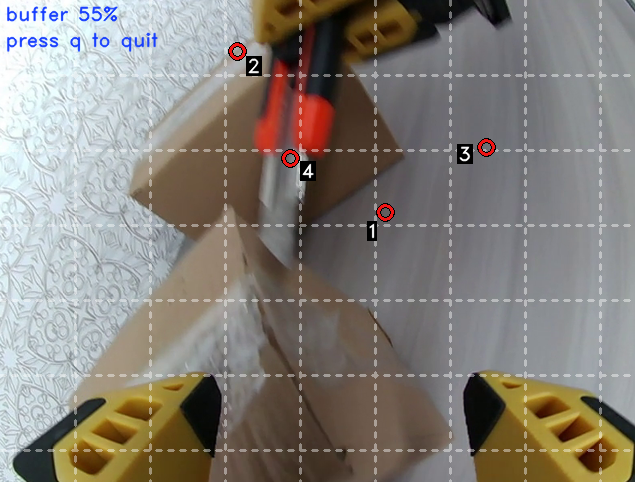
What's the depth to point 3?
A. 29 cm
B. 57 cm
A
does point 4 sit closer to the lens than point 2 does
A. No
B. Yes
B
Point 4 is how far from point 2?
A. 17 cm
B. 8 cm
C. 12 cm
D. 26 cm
D
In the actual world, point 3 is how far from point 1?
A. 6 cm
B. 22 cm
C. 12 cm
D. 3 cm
C
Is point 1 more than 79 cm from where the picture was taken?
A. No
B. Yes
A
